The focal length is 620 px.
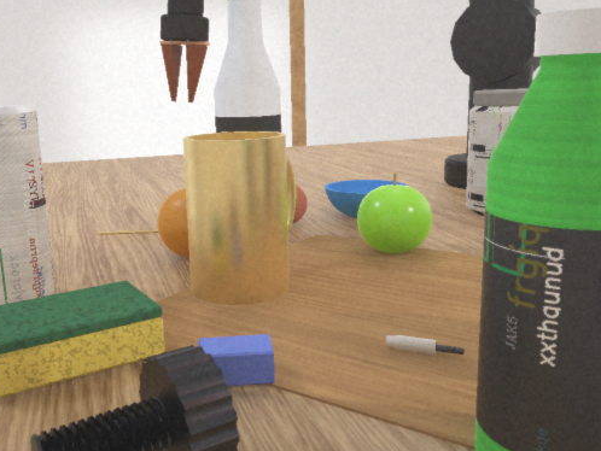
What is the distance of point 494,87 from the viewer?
788 mm

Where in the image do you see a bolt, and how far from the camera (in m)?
[165,421], 0.217 m

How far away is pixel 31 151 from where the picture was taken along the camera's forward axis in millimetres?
393

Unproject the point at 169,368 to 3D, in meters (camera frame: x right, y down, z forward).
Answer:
(-0.046, 0.050, 0.216)

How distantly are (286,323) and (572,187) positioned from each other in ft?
0.70

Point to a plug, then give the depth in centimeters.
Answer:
[420,345], 33.0 centimeters

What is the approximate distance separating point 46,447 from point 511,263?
163 millimetres

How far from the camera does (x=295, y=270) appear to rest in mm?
478

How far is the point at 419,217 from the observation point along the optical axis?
0.49 m

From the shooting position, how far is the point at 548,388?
20.8 cm

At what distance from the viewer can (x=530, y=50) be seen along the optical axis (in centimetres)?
74.5

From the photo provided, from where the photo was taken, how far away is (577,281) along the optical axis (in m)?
0.20

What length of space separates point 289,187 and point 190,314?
0.14m

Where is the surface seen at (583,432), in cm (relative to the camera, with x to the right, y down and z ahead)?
(9.0, 6.6, 20.8)

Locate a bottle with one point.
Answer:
(573, 271)

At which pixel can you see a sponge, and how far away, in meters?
(66,335), 0.298 meters

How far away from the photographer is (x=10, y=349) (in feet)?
0.93
